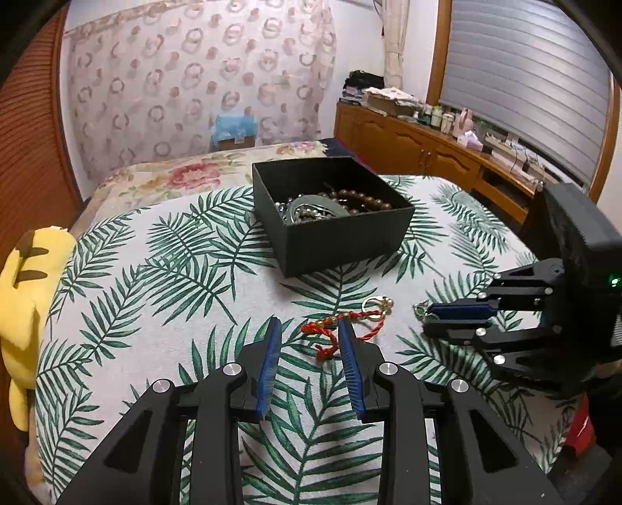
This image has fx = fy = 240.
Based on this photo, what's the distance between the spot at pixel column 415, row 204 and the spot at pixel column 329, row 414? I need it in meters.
~0.307 m
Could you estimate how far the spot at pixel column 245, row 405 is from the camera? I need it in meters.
~0.064 m
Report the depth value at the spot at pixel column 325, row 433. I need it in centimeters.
~11.9 cm
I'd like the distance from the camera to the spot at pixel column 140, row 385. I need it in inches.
~4.8 in
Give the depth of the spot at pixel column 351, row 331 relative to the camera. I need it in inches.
~4.2 in
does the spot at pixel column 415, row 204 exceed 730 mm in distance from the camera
nope
